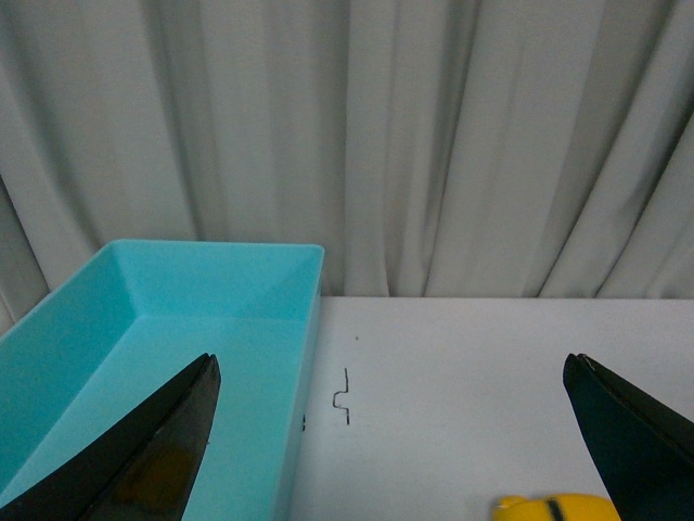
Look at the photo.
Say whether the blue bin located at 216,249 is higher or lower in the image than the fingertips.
higher
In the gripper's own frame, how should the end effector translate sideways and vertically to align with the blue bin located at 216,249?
left 15.3 centimetres, down 15.4 centimetres
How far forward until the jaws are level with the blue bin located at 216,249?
roughly 35.0 centimetres
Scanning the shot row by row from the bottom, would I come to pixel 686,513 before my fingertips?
yes
